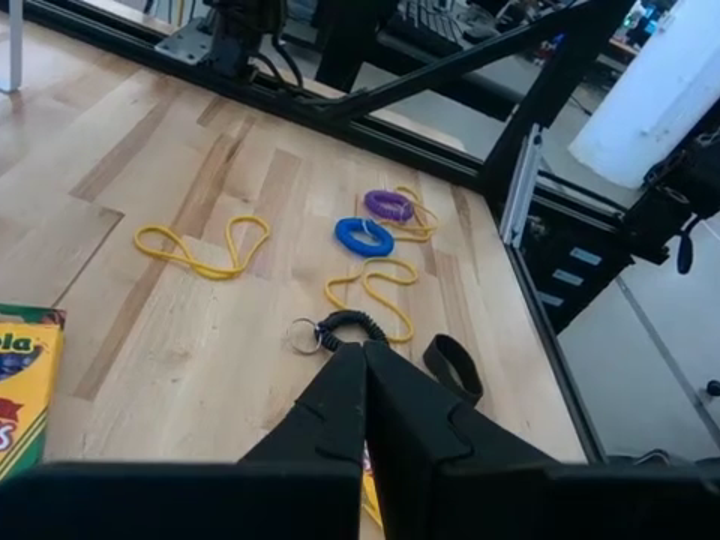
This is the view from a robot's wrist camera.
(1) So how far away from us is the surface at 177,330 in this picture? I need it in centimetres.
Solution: 28.7
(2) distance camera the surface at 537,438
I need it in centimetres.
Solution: 34.6
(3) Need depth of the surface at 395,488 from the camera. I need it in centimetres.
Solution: 7.9
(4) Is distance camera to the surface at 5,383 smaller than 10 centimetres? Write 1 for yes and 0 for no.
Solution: 0
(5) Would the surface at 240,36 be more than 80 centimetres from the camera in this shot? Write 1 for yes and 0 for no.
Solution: 0
